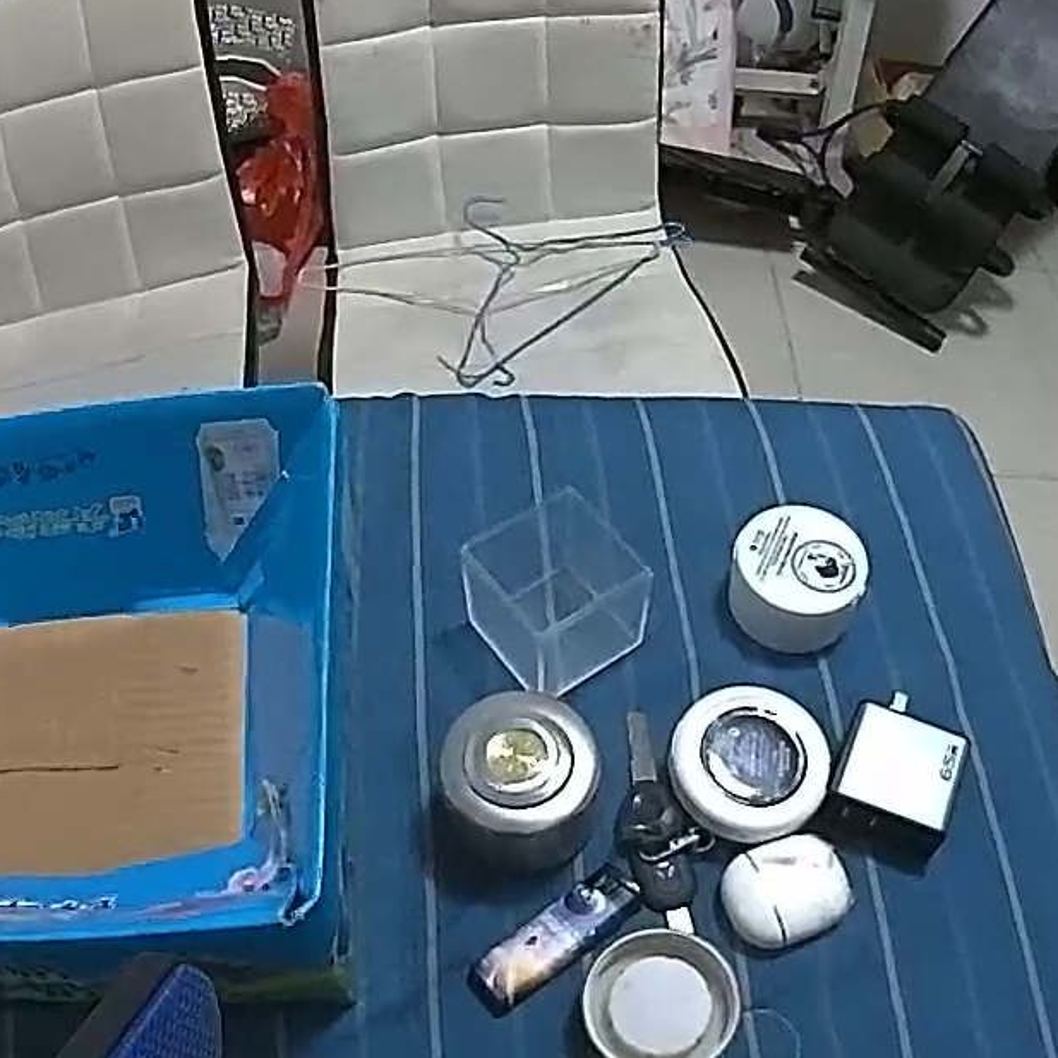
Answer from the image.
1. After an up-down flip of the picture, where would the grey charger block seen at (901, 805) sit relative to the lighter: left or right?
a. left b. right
b.
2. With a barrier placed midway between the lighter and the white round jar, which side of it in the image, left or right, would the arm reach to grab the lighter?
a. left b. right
a.
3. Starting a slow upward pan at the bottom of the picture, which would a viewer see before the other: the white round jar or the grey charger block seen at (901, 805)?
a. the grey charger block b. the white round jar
a.
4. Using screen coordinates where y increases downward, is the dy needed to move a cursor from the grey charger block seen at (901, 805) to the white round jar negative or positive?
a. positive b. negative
b.
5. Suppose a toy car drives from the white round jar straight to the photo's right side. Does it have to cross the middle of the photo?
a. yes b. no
b.
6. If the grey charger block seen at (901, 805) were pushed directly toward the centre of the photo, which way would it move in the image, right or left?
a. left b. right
a.
